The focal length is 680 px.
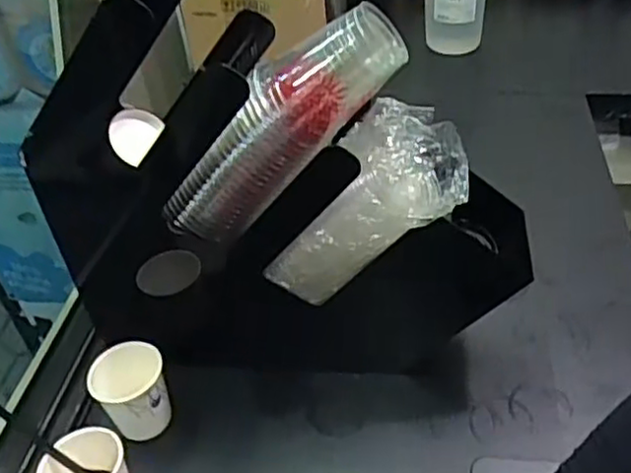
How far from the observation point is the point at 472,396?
687 mm

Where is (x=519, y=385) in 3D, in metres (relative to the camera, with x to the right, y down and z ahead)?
(0.210, 0.154, 0.693)

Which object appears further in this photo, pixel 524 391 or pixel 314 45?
pixel 524 391

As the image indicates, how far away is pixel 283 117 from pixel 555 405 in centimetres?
39.7

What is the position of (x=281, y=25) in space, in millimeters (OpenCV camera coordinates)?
(-46, -289, 936)

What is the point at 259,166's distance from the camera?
1.911ft

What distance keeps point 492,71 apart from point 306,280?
2.791 ft

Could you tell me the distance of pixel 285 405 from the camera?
2.308 ft

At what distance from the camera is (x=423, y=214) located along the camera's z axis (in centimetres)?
54.3

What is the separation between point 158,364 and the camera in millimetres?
677

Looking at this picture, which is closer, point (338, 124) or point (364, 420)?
point (338, 124)

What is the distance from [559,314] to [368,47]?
406mm

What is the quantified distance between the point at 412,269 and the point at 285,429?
21.5 cm

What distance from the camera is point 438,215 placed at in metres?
0.55

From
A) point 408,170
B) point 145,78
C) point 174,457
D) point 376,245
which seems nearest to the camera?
point 408,170

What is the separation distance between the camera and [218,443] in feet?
2.24

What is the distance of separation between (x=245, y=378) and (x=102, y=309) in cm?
17.8

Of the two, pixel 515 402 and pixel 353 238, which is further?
pixel 515 402

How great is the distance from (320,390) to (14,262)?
1.23m

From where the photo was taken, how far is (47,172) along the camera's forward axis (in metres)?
0.61

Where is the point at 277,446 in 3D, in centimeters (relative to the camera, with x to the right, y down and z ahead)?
(-3.6, 20.4, 67.0)

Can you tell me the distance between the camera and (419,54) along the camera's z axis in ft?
3.98

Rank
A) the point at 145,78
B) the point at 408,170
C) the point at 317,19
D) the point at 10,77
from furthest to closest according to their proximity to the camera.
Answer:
1. the point at 10,77
2. the point at 145,78
3. the point at 317,19
4. the point at 408,170
